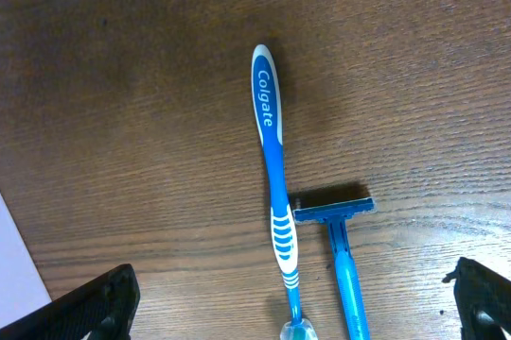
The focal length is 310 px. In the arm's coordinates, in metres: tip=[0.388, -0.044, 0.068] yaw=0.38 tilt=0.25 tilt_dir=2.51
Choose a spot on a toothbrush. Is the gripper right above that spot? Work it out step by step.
Toothbrush: pixel (285, 230)
Going straight down, the gripper lands at: (301, 209)
Offset right in the picture ≈ -0.009 m
Offset up in the picture ≈ -0.011 m
Picture right, in the arm's axes = (cos(yaw), sin(yaw)) = (cos(0.38), sin(0.38)) = (0.929, 0.371)
Picture up, in the arm's axes = (-sin(yaw), cos(yaw)) = (-0.371, 0.929)
Move = offset right × picture right + offset up × picture up = -0.009 × (0.929, 0.371) + (-0.011) × (-0.371, 0.929) = (-0.004, -0.014) m
Target = tip + move = (0.388, -0.044) + (-0.004, -0.014) = (0.384, -0.058) m
Length of the move = √((-0.004)² + (-0.014)²) = 0.015 m
Lined up (within 0.02 m)? 0.015 < 0.02, so yes
